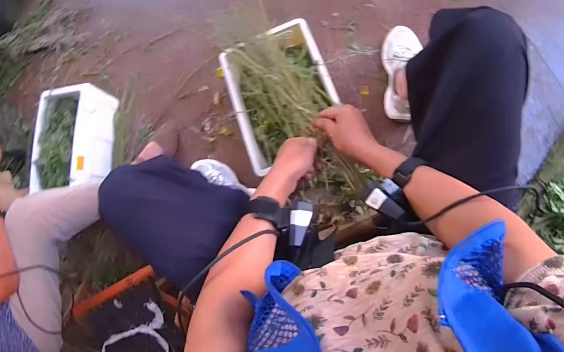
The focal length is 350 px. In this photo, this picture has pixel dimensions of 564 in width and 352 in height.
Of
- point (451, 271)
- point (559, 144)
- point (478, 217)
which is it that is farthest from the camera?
point (559, 144)

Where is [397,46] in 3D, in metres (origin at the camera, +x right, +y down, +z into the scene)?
(0.301, -0.332, 0.820)

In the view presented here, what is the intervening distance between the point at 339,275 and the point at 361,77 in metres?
0.670

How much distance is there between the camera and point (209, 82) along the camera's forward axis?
3.272 ft

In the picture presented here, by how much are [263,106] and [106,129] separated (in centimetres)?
52.4

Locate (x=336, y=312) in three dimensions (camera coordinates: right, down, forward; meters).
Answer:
(0.048, 0.129, 0.305)

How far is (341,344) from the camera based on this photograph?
26.3cm

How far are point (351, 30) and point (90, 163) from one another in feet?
2.770

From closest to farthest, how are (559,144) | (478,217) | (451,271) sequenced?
(451,271), (478,217), (559,144)

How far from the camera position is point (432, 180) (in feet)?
1.382

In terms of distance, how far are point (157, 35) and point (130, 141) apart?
1.228 feet

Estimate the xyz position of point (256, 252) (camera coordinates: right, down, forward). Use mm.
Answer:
(-33, 100, 444)

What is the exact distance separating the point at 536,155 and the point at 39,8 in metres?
2.039

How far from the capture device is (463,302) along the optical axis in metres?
0.227

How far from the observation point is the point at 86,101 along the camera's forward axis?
35.14 inches

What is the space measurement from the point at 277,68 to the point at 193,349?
55.4 centimetres

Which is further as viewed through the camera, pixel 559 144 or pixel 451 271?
pixel 559 144

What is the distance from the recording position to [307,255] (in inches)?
17.86

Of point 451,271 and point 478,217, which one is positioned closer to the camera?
point 451,271

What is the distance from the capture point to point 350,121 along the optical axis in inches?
20.88

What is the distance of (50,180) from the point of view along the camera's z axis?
897 millimetres

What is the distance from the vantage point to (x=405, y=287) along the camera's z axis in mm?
277
